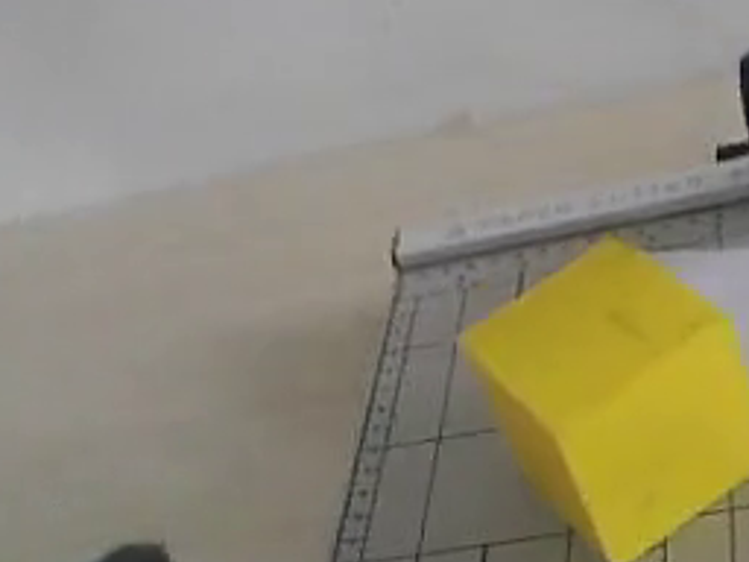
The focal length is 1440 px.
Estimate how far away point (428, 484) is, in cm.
48.1
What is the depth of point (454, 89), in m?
0.719
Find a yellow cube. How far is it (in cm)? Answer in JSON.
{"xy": [615, 376], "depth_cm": 40.1}
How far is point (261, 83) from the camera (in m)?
0.729
